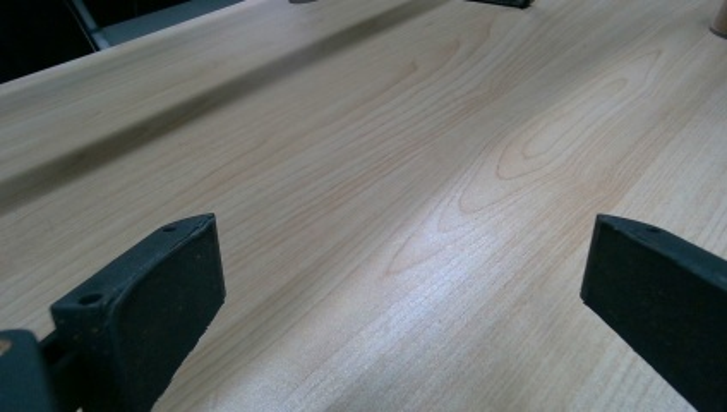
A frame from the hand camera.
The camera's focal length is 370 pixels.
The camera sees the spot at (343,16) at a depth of 39.1 centimeters.
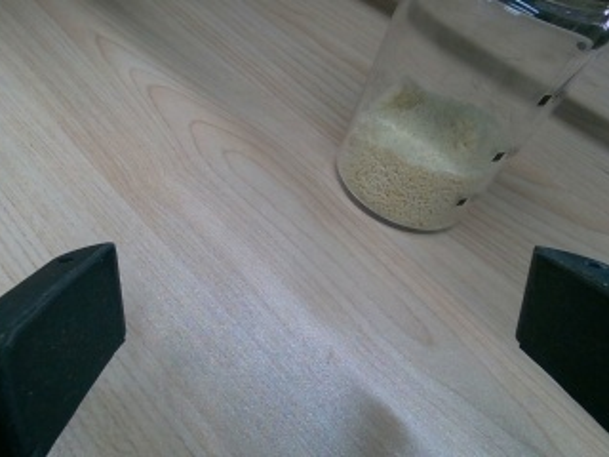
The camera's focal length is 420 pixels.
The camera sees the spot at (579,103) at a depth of 28.5 centimeters.
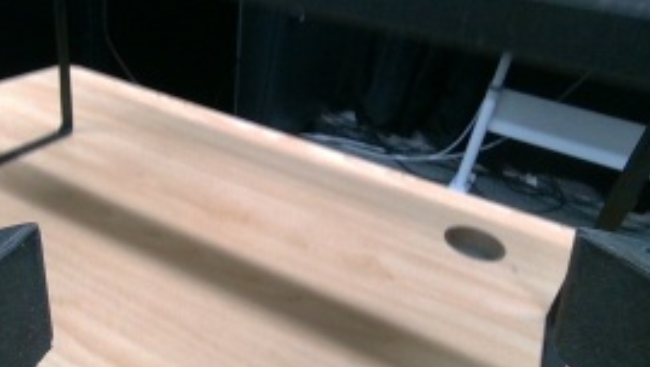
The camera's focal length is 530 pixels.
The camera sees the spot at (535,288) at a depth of 41.0 centimeters.
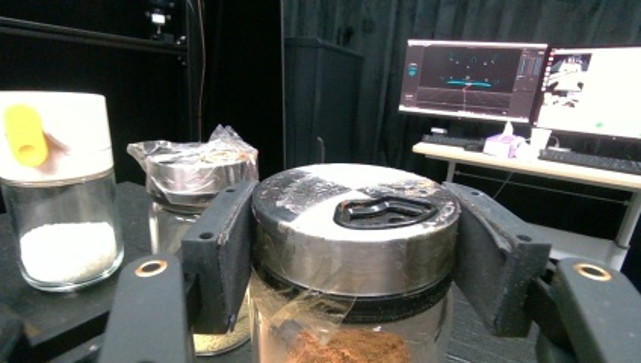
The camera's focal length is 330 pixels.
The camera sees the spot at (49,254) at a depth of 20.6 centimeters.
